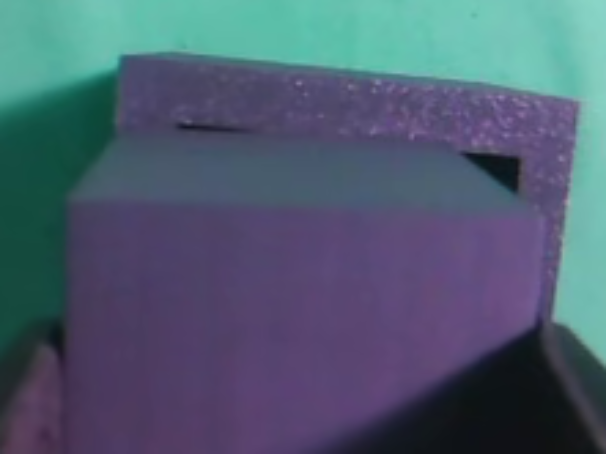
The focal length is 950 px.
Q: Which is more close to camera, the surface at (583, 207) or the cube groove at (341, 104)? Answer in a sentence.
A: From the camera's viewpoint, the closer of the surface at (583, 207) and the cube groove at (341, 104) is the cube groove at (341, 104).
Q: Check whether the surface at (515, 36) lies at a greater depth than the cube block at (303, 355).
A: yes
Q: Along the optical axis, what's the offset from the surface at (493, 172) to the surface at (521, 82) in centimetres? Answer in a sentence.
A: The depth of the surface at (521, 82) exceeds that of the surface at (493, 172) by 7.2 cm.
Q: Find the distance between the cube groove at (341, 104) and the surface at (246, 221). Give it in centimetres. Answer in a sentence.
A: Measured point to point, the cube groove at (341, 104) and the surface at (246, 221) are 6.7 cm apart.
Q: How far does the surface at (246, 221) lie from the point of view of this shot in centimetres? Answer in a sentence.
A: The camera sees the surface at (246, 221) at a depth of 10.3 cm.
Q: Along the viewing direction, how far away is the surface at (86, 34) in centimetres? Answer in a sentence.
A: The range from the camera to the surface at (86, 34) is 23.7 cm.
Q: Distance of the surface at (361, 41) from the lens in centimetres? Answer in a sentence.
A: In camera coordinates, the surface at (361, 41) has a depth of 23.8 cm.
